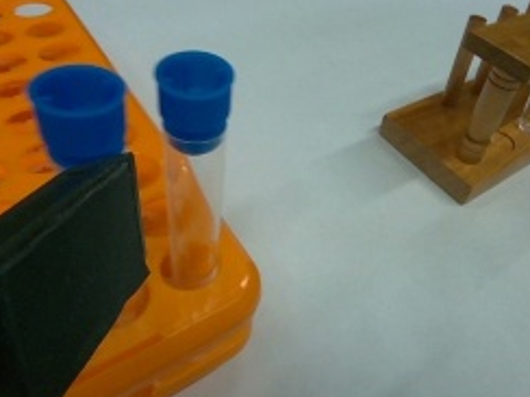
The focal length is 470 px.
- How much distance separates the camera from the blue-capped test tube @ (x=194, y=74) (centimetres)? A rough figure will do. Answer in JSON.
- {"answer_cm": 10}
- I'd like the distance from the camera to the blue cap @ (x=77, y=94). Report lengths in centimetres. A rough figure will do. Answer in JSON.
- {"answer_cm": 9}
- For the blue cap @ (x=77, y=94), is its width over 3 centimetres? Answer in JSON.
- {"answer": false}
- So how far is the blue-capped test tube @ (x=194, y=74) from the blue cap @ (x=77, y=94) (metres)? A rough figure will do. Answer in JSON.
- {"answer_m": 0.02}
